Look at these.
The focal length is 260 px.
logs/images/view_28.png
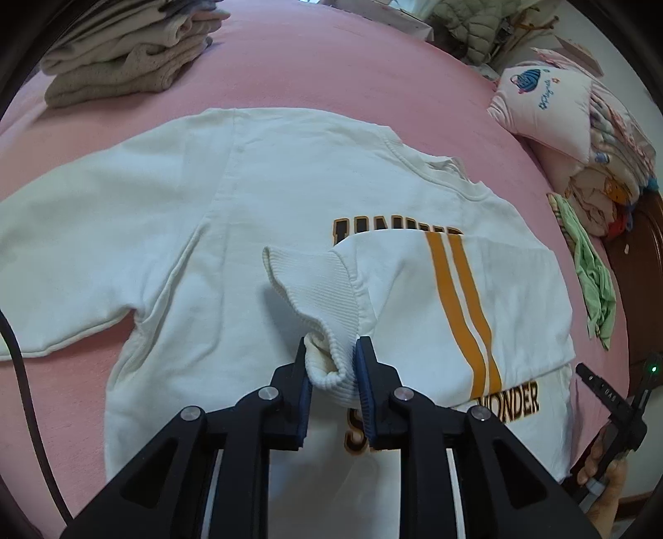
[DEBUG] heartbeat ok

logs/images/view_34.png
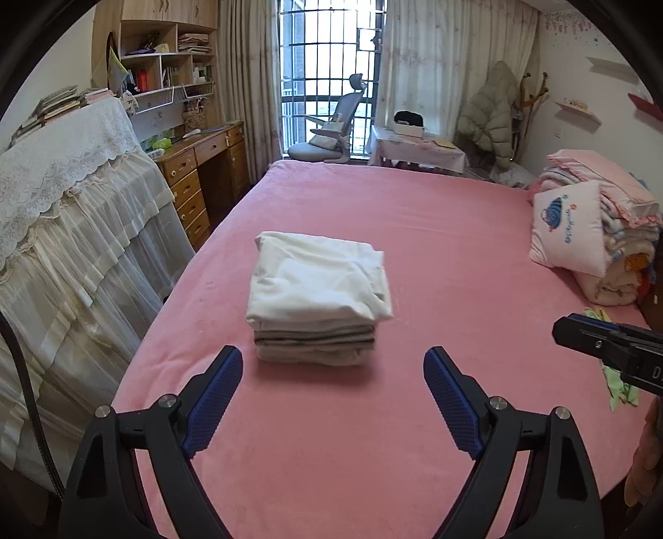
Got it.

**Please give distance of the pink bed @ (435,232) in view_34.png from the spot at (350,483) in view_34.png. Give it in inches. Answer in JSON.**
{"result_in": 33.6}

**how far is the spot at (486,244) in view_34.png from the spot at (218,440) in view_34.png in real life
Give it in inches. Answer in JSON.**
{"result_in": 41.7}

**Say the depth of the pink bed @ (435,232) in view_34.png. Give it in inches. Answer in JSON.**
{"result_in": 35.3}

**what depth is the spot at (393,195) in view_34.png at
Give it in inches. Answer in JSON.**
{"result_in": 43.6}

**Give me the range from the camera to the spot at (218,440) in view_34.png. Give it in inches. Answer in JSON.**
{"result_in": 14.7}

